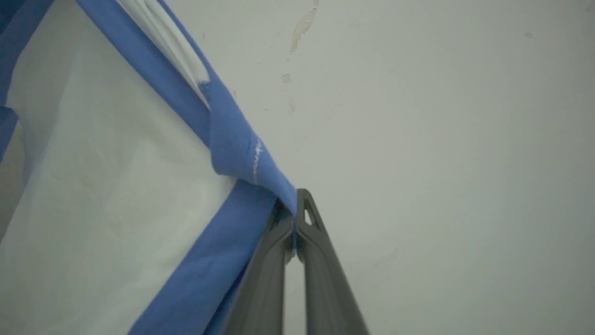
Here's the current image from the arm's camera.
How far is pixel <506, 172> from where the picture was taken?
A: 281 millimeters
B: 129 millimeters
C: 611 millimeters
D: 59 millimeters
A: 281 millimeters

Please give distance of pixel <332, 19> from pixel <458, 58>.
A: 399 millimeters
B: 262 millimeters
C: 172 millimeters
C: 172 millimeters

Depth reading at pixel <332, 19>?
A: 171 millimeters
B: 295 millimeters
B: 295 millimeters

